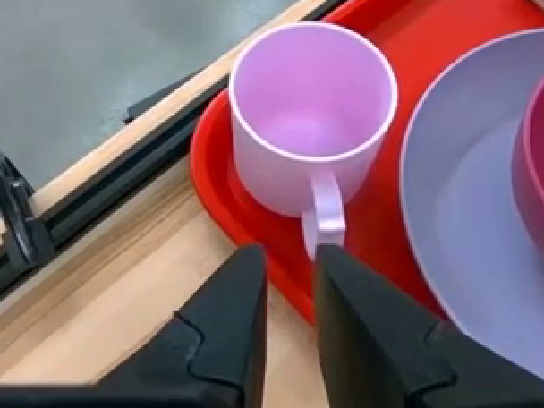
1. Quick one: depth of pixel (249,258)?
(1) 31 centimeters
(2) 10 centimeters
(3) 14 centimeters
(4) 21 centimeters
(2) 10 centimeters
2. Quick one: depth of pixel (294,215)?
(1) 17 centimeters
(2) 35 centimeters
(3) 24 centimeters
(2) 35 centimeters
3. Quick one: depth of pixel (425,161)?
(1) 37 centimeters
(2) 53 centimeters
(3) 25 centimeters
(4) 17 centimeters
(1) 37 centimeters
4. Quick one: depth of pixel (459,249)?
(1) 89 centimeters
(2) 56 centimeters
(3) 36 centimeters
(3) 36 centimeters
5. Quick one: depth of pixel (135,8)?
(1) 160 centimeters
(2) 242 centimeters
(1) 160 centimeters
6. Quick one: depth of pixel (101,328)?
(1) 58 centimeters
(2) 98 centimeters
(3) 34 centimeters
(3) 34 centimeters
7. the depth at pixel (365,283)?
(1) 9 centimeters
(2) 6 centimeters
(1) 9 centimeters
8. Can you estimate how far pixel (459,249) is from pixel (135,8)?
(1) 146 centimeters
(2) 91 centimeters
(3) 57 centimeters
(1) 146 centimeters
